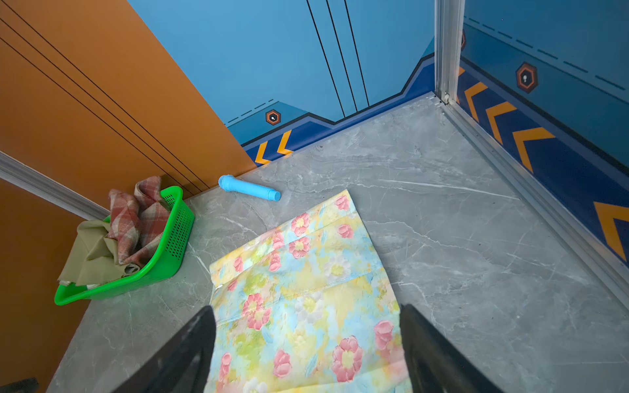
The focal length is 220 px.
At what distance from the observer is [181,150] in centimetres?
67.9

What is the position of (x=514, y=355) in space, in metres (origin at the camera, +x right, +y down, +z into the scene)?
(0.251, 0.187, 0.267)

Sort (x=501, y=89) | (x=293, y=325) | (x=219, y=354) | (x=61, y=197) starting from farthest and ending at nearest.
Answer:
(x=61, y=197) → (x=501, y=89) → (x=219, y=354) → (x=293, y=325)

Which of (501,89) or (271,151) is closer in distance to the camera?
(501,89)

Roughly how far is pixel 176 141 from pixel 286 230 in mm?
438

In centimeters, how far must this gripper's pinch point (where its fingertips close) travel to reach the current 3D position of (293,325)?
31.8

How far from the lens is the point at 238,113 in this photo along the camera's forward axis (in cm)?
61.3

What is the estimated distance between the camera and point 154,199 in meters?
0.666

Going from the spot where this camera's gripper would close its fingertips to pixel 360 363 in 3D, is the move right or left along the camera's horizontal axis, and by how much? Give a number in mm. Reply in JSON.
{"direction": "right", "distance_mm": 78}

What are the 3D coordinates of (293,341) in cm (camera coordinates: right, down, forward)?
(-2.2, 22.9, 35.8)

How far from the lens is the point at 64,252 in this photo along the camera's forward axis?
71.2 centimetres

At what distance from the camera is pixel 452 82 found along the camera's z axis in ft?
1.849

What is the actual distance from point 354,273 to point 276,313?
0.150 meters

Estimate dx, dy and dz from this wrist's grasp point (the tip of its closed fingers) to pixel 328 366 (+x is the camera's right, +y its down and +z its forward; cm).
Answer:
(3.4, 19.6, 23.4)

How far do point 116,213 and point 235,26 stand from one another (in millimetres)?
574

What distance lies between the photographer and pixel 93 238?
0.643 m

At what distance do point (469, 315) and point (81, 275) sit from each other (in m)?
0.811

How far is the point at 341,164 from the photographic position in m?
0.566

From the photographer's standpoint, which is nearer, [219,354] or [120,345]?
[219,354]

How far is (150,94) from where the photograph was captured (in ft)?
1.825

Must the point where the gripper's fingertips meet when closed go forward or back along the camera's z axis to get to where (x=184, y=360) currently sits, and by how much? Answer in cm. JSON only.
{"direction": "back", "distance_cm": 2.2}

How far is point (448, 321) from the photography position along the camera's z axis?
30.9 centimetres

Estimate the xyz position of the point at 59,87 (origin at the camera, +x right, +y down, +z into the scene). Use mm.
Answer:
(-590, -230, 525)

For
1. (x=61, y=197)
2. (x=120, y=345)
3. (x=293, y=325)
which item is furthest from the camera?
(x=61, y=197)

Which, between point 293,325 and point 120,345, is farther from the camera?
point 120,345

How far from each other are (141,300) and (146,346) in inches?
5.34

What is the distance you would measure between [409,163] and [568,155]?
0.228 meters
